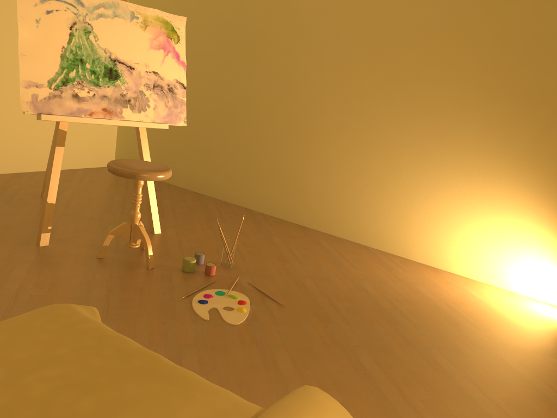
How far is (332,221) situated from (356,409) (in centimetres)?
229

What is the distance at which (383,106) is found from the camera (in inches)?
144

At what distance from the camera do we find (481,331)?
2643 millimetres

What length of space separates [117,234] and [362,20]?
7.81 feet

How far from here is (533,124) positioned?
10.4ft

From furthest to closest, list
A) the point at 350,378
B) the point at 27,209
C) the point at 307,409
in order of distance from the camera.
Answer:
the point at 27,209, the point at 350,378, the point at 307,409

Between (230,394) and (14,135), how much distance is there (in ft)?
12.7

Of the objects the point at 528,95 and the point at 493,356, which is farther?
the point at 528,95

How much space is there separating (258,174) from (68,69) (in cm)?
192

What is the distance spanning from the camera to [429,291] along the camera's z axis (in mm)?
3102

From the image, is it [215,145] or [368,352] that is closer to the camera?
[368,352]

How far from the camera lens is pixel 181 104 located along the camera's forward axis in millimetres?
3265

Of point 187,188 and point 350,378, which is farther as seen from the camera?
point 187,188

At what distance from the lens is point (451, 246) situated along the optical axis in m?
3.53

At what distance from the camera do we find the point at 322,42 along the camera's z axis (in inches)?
150

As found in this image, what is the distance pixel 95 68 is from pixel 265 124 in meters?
1.66

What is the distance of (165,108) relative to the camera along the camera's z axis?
3177 mm

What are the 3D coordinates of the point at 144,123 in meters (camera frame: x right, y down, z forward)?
(-0.85, -0.54, 3.06)

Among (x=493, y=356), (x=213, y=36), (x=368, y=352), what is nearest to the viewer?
(x=368, y=352)

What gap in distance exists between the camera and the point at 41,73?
2.61 meters

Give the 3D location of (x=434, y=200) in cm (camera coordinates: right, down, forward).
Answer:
(115, -6, 355)

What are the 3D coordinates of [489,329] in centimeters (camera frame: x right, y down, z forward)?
(118, 67, 268)

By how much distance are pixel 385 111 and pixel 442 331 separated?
1.76 m
